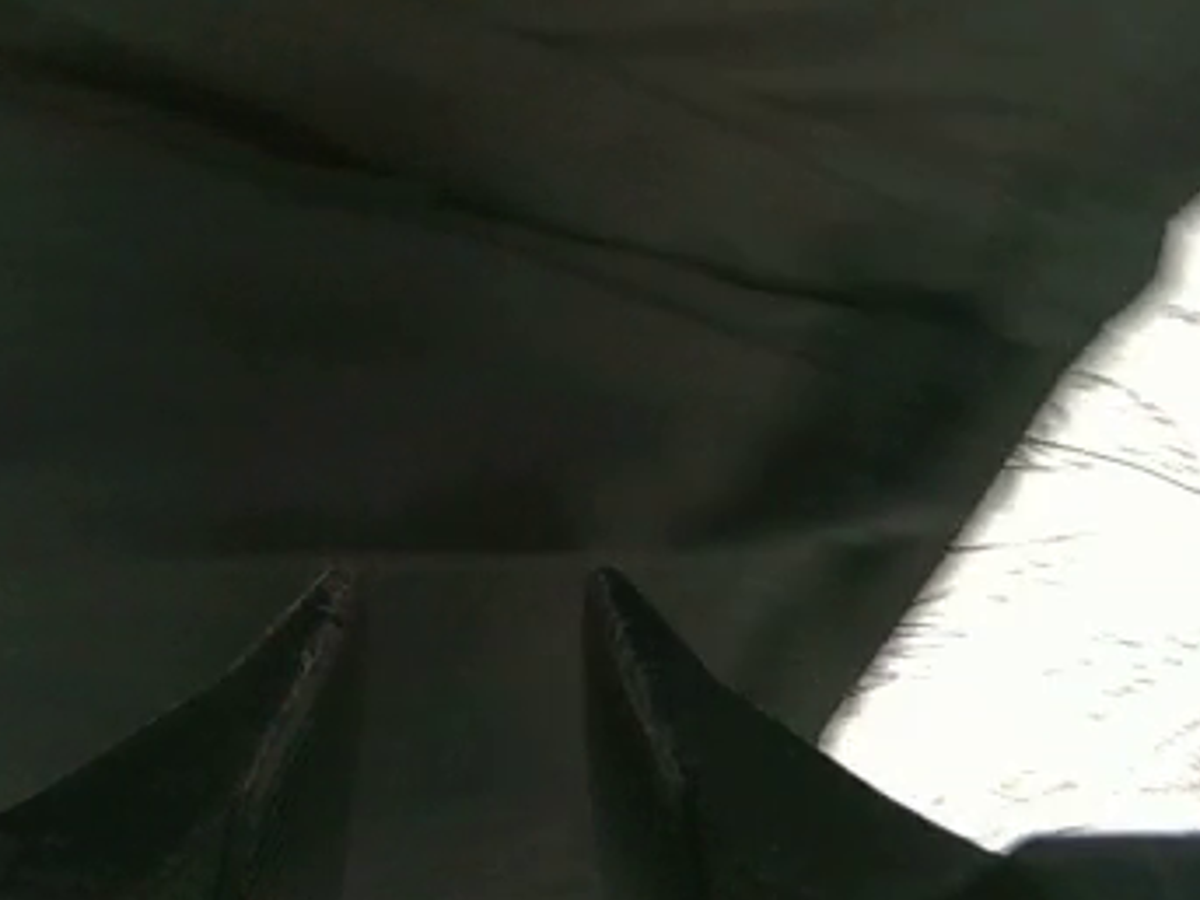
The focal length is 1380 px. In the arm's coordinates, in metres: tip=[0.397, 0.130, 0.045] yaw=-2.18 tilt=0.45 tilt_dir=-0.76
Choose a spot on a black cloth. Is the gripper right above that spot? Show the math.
Black cloth: pixel (75, 103)
Spot straight below the gripper: (456, 471)
Error right in the image ≈ -0.042 m
Error up in the image ≈ 0.048 m
Image right, in the arm's axes = (cos(yaw), sin(yaw)) = (cos(-2.18), sin(-2.18)) = (-0.572, -0.820)
Image up, in the arm's axes = (-sin(yaw), cos(yaw)) = (0.820, -0.572)
Move = error right × image right + error up × image up = -0.042 × (-0.572, -0.820) + 0.048 × (0.820, -0.572) = (0.063, 0.007) m
New position = tip + move = (0.397, 0.130) + (0.063, 0.007) = (0.460, 0.137) m
Distance to move = √(0.063² + 0.007²) = 0.063 m
Lined up (within 0.02 m)? 0.063 ≥ 0.02, so no
